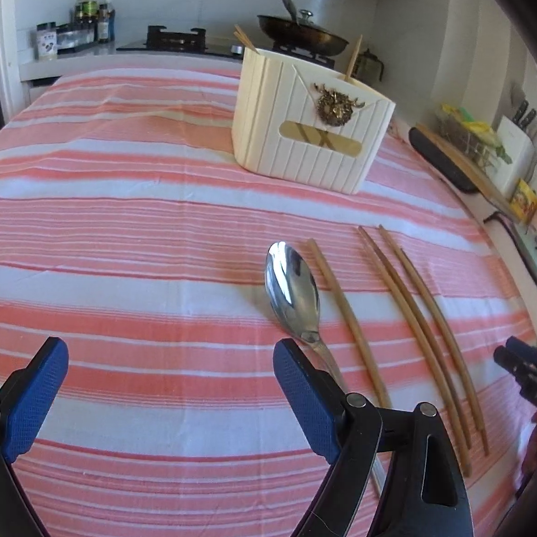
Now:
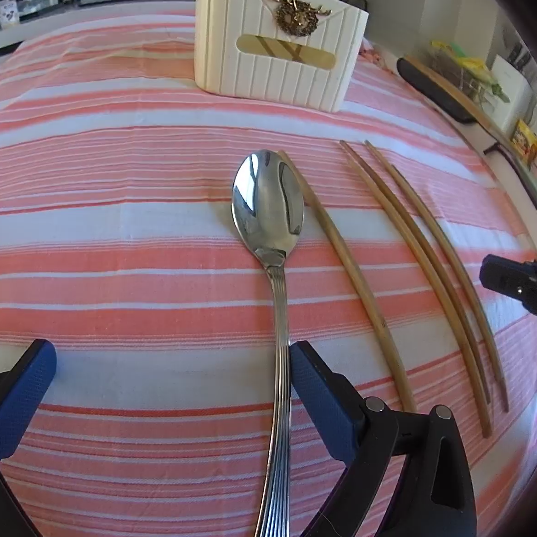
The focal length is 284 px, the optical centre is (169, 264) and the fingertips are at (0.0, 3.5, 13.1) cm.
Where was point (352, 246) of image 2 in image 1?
[363, 326]
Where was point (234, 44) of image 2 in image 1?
[276, 129]
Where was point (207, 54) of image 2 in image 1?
[251, 136]
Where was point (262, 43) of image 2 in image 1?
[301, 130]
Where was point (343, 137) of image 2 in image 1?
[361, 221]
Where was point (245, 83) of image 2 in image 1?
[281, 166]
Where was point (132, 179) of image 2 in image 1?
[187, 257]
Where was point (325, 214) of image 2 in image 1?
[343, 298]
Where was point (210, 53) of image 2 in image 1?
[254, 135]
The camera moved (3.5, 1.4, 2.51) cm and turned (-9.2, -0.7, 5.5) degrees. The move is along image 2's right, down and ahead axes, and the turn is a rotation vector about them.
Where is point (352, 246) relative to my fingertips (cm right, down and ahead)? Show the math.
In image 1: (363, 326)
Lens distortion: too large to triangulate
Estimated depth ~ 13.7 cm
Right of the camera ~ 10.4 cm
Down from the camera ~ -1.0 cm
Offset = (right, down, depth) - fingertips = (10.4, -1.0, 13.7) - (0.0, 3.5, 13.1) = (10.4, -4.5, 0.6) cm
Is that point where the fingertips would close? no
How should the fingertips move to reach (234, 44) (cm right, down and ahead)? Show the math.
In image 1: (276, 129)
Lens distortion: significant, but it mostly cancels in the depth
Without the rotation = (276, 129) rotated by (9.2, 0.7, -5.5) degrees = (274, 56)
Parallax in x = 274 - 234 = 40 px
Pixels from centre = 274 - 169 = 105 px
Depth = (focal length * move right - pixels from centre * move ahead) / parallax = (284 * 3.5 - 105 * 2.51) / 40 = (994 - 263.55) / 40 = 730.45 / 40 = 18.3 cm
Right of the camera ~ 5.5 cm
Down from the camera ~ -18.6 cm
Offset = (right, down, depth) - fingertips = (5.5, -18.6, 18.3) - (0.0, 3.5, 13.1) = (5.5, -22.1, 5.2) cm
Is that point where the fingertips would close? no
